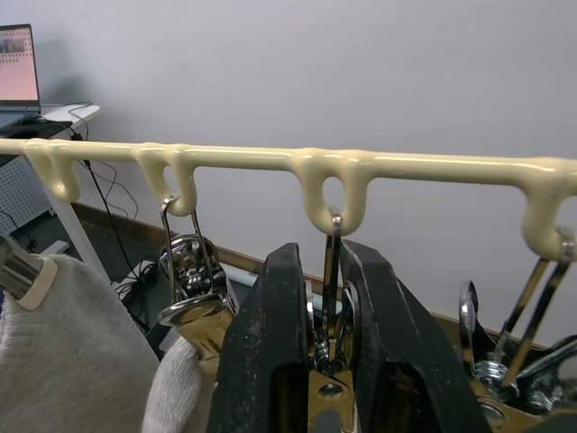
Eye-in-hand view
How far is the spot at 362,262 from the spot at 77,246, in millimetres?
1183
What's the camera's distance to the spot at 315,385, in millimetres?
86
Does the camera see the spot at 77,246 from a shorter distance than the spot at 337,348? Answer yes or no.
No
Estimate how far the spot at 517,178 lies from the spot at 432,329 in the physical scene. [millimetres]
45
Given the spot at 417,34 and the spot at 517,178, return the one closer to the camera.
spot at 517,178
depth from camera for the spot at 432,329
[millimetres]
66
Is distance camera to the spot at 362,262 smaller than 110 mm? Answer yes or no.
Yes
